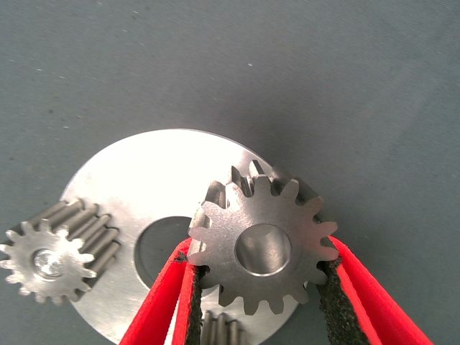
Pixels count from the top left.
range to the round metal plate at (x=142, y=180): 14 centimeters
